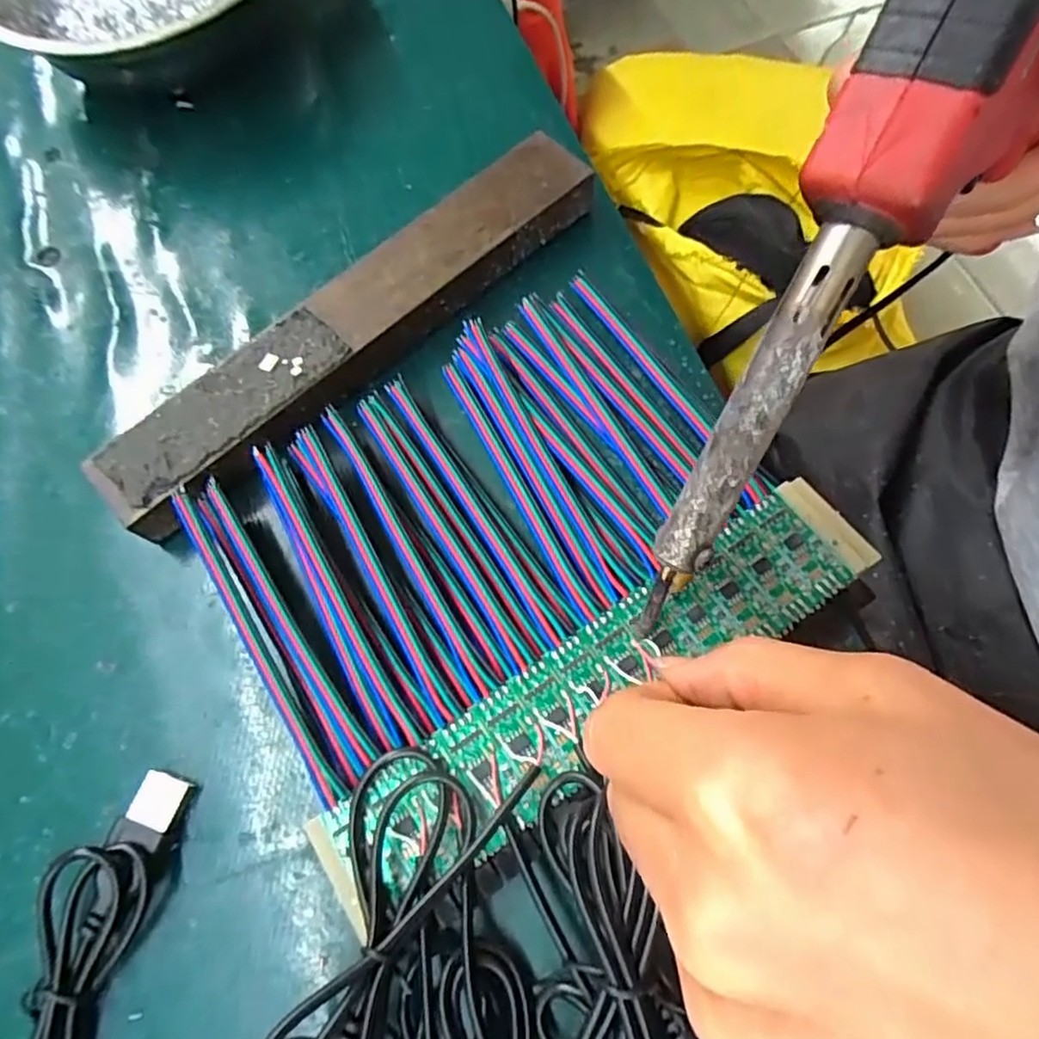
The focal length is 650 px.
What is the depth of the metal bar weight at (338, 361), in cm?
21.7
